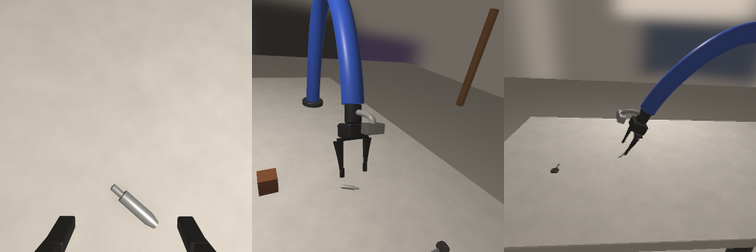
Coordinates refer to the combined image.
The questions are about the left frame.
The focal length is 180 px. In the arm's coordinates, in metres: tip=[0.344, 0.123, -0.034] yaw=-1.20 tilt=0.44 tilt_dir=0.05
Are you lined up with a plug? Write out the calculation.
Plug: pixel (135, 207)
Going straight down, the gripper lands at: (119, 211)
Gap right in the image ≈ 0.010 m
Gap up in the image ≈ 0.005 m
Image right, in the arm's axes = (cos(yaw), sin(yaw)) = (cos(-1.20), sin(-1.20)) = (0.362, -0.932)
Image up, in the arm's axes = (-sin(yaw), cos(yaw)) = (0.932, 0.362)
Move = gap right * image right + gap up * image up = 0.010 * (0.362, -0.932) + 0.005 * (0.932, 0.362) = (0.008, -0.008) m
New position = tip + move = (0.344, 0.123) + (0.008, -0.008) = (0.352, 0.115) m
Distance to move = sqrt(0.008^2 + (-0.008)^2) = 0.011 m
Lined up (within 0.02 m)? 0.011 < 0.02, so yes
